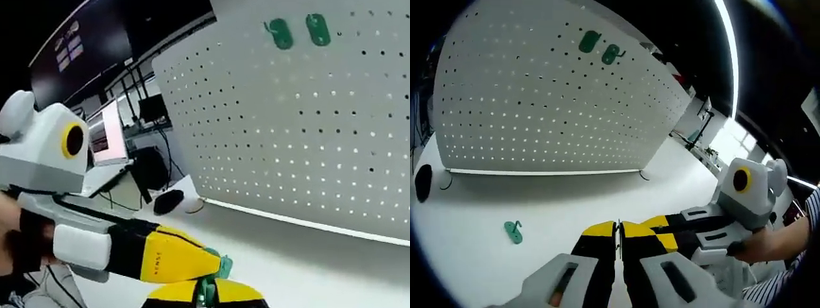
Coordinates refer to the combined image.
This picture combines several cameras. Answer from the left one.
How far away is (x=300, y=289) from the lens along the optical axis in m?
0.204

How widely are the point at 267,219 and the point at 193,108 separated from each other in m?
0.268

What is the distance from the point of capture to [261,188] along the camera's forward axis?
0.362 meters

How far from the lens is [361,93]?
182 mm

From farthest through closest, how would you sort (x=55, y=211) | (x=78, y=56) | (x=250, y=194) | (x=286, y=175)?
(x=78, y=56)
(x=250, y=194)
(x=286, y=175)
(x=55, y=211)

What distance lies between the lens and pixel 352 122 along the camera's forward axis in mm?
205

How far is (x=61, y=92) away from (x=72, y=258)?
788 millimetres

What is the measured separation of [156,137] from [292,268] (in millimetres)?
2611

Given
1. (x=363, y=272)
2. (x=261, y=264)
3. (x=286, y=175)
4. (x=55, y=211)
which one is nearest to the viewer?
(x=55, y=211)

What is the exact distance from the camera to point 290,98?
0.256 meters

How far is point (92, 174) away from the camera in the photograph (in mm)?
758

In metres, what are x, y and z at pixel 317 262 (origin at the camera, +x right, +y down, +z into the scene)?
(0.173, 0.158, 0.235)

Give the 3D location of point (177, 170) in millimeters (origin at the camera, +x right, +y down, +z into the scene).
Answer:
(-370, 226, 2737)

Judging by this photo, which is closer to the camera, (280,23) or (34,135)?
(34,135)

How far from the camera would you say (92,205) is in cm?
13.0

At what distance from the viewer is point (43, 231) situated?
0.081 meters

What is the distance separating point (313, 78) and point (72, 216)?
284 millimetres

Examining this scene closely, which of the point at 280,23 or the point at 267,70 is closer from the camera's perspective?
the point at 280,23

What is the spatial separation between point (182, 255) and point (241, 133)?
269 mm

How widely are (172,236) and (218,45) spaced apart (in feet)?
0.965

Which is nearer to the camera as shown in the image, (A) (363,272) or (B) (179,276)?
(B) (179,276)

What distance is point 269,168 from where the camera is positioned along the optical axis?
329mm

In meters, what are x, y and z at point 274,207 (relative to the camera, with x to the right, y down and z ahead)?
(0.134, 0.099, 0.356)
